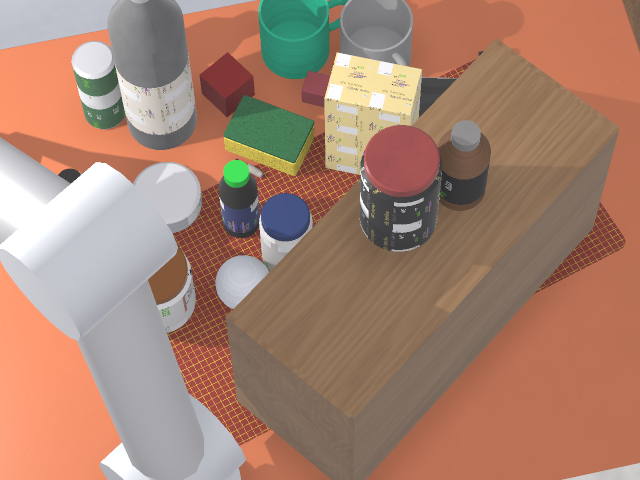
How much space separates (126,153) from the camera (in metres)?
2.431

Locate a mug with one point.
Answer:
(377, 30)

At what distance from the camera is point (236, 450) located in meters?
2.111

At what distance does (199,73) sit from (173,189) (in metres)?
0.188

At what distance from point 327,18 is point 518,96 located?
13.22 inches

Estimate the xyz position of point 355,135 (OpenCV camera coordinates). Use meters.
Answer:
(0.042, -0.125, 2.324)

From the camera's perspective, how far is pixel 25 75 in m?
2.481

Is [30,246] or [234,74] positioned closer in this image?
[30,246]

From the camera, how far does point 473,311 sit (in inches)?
84.30

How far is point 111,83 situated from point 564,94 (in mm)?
557

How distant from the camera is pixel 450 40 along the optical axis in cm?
249.7

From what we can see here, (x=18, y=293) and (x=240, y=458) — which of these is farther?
(x=18, y=293)

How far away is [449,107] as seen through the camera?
2166mm

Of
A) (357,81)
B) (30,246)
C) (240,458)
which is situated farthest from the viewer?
(357,81)

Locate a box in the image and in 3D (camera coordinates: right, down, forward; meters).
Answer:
[366,106], at (0.054, -0.155, 2.254)

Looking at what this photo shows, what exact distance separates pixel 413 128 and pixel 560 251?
39.3 cm

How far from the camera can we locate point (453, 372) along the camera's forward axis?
2.259 metres

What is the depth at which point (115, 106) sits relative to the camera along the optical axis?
240.4 centimetres

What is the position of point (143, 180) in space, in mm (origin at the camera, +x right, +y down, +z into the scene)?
(-216, -73, 2375)
